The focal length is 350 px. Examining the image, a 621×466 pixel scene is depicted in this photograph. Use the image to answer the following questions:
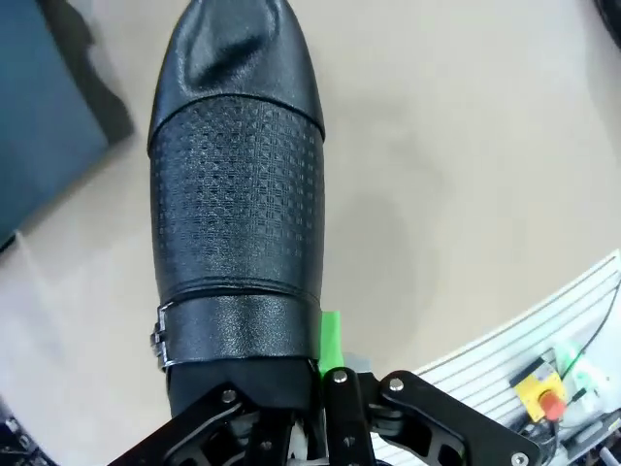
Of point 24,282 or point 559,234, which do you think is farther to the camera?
point 24,282

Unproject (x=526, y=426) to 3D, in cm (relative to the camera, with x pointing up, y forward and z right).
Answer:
(-34.2, 49.1, 39.2)

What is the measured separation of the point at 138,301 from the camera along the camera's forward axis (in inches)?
13.38

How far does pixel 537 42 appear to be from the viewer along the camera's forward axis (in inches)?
10.44

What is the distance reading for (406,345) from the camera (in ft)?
1.118

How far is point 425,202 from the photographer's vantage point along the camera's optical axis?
0.308 metres

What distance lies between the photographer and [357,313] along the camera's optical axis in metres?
0.334

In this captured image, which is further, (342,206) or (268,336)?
(342,206)

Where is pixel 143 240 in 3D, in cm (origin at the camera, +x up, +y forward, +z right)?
(-0.1, 32.4, -16.8)

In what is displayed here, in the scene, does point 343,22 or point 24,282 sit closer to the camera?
point 343,22

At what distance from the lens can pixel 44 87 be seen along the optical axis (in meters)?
0.213

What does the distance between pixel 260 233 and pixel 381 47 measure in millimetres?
249

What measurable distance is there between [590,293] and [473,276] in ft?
1.138

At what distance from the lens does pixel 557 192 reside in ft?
0.985

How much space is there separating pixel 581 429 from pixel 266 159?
32.90 inches

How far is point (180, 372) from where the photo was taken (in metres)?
0.107

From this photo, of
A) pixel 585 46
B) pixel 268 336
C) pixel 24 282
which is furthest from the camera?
pixel 24 282

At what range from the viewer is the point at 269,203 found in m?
0.112

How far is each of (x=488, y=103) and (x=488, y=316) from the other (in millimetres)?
214

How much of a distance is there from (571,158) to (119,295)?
50.3 centimetres

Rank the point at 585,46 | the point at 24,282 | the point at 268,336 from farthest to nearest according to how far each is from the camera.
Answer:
the point at 24,282 > the point at 585,46 > the point at 268,336

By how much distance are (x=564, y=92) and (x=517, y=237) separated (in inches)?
6.47

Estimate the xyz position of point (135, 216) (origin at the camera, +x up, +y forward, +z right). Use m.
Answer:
(0.022, 0.319, -0.174)
